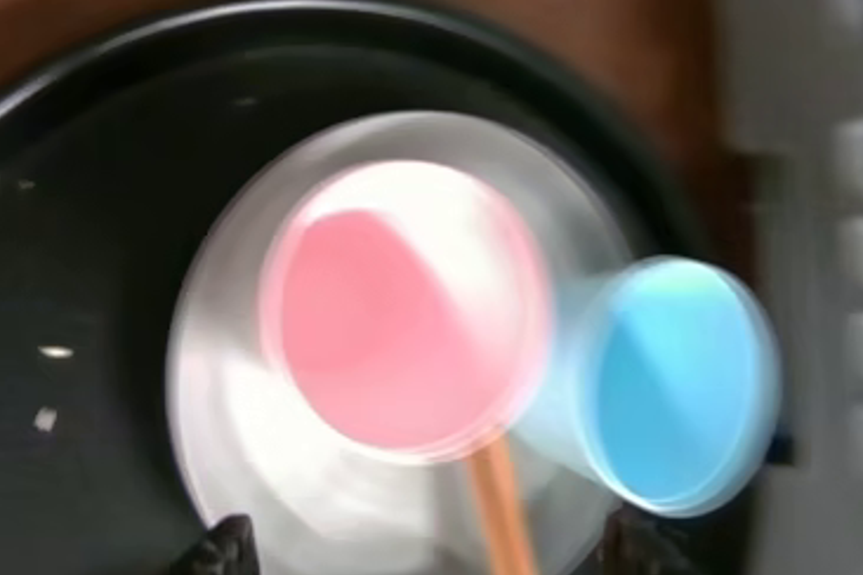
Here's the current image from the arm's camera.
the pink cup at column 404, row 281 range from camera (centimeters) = 20.4
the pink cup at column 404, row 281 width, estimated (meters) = 0.081
